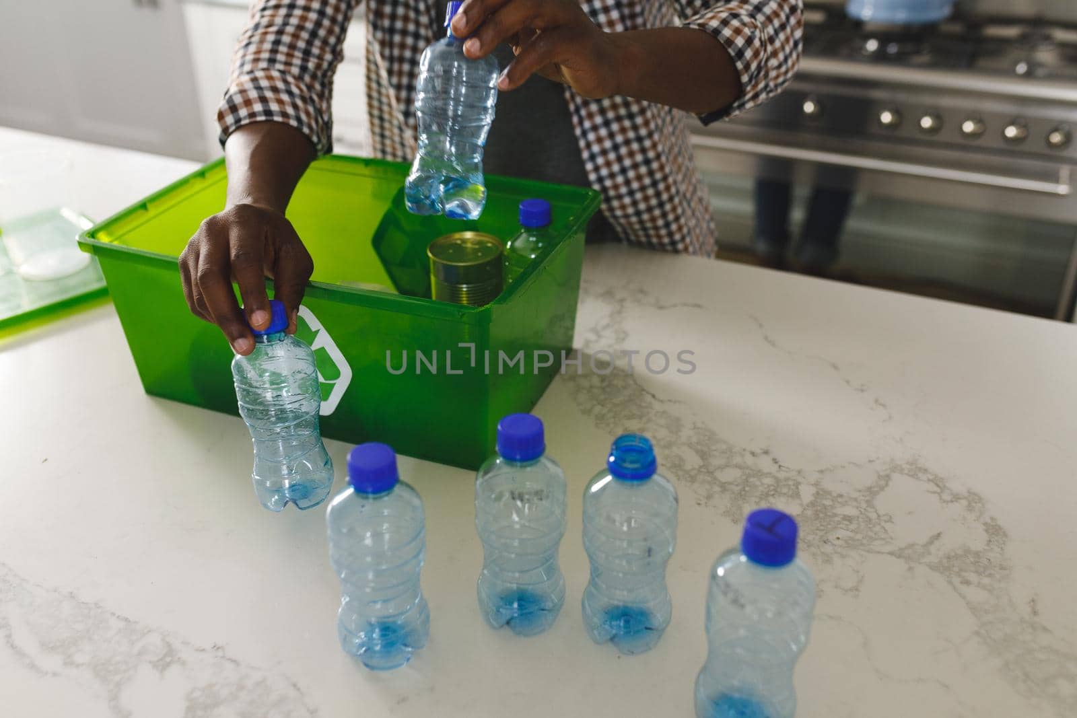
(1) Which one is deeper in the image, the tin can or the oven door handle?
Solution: the oven door handle
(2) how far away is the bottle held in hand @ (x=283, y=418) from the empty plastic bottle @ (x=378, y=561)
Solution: 20.7 centimetres
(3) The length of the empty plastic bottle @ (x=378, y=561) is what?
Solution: 16.8 centimetres
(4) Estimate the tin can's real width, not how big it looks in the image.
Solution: 6.5 centimetres
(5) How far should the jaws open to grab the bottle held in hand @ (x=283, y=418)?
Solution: 6.1 centimetres
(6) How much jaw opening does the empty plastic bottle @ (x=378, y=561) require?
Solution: 6.7 centimetres
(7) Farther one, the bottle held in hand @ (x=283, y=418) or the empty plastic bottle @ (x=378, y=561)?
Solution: the bottle held in hand
